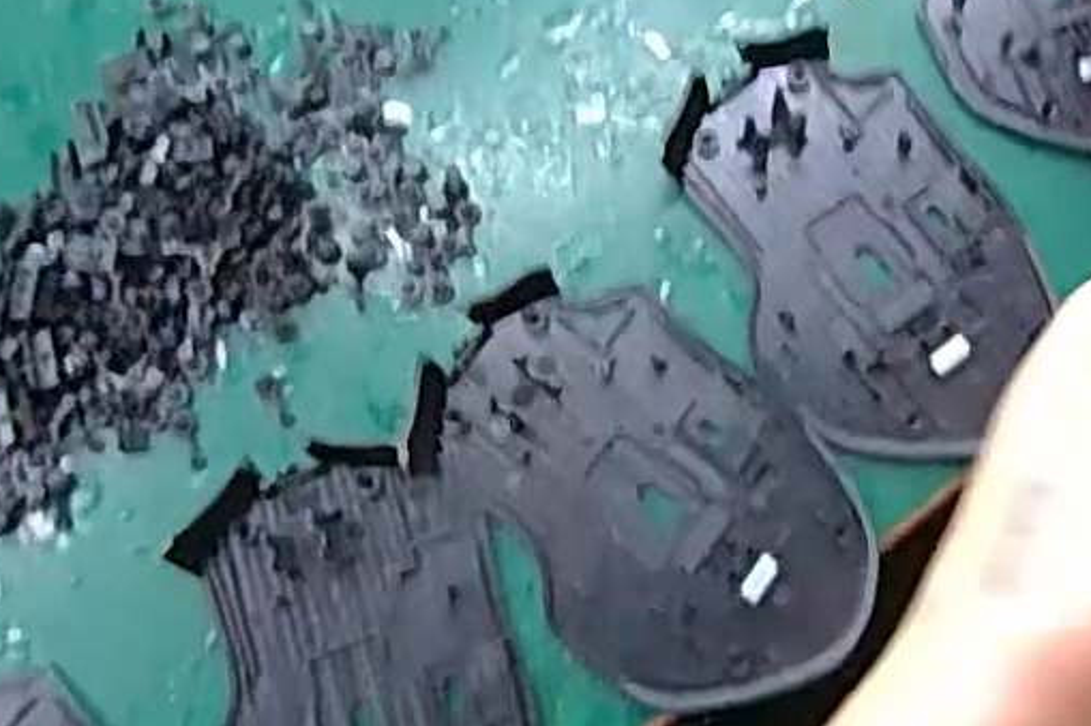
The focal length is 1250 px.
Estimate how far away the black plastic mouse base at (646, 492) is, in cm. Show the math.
Edge pixels: (498, 292), (802, 687)
True size ~ 11.9 cm
Size in the image = sqrt((802 - 498)**2 + (687 - 292)**2) = 498 px
Depth = focal length * true size / size in the image = 1250 * 11.9 / 498 = 29.9 cm
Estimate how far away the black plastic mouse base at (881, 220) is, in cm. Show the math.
Edge pixels: (689, 84), (985, 431)
True size ~ 11.6 cm
Size in the image = sqrt((985 - 689)**2 + (431 - 84)**2) = 456 px
Depth = focal length * true size / size in the image = 1250 * 11.6 / 456 = 31.8 cm
